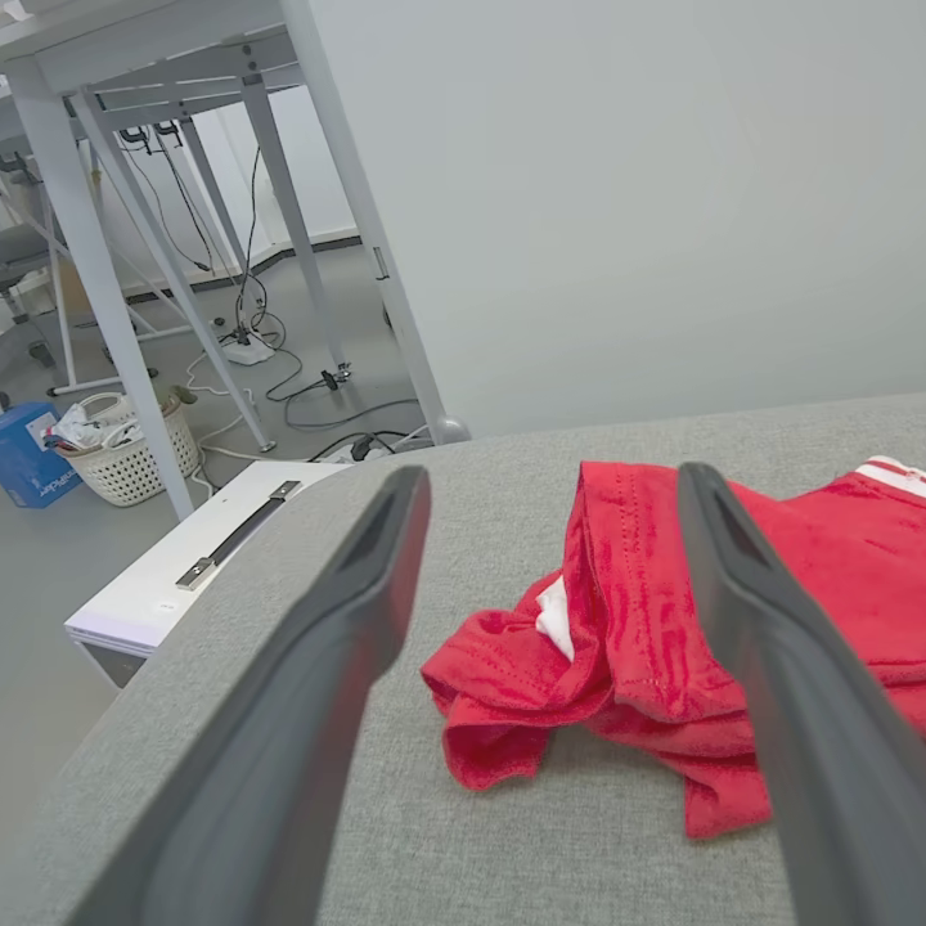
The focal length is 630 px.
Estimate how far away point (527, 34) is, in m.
0.504
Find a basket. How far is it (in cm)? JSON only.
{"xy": [113, 467], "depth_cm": 121.2}
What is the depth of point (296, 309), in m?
2.267
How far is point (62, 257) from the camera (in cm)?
198.2
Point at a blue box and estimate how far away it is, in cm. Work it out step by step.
Position in the image: (34, 473)
Opposite edges: (5, 412), (53, 500)
Size in the image = √((53 - 5)² + (500 - 412)²) = 100 px
Actual size ≈ 20.7 cm
Distance from the camera = focal length · actual size / size in the image = 630 · 20.7 / 100 = 130.4 cm
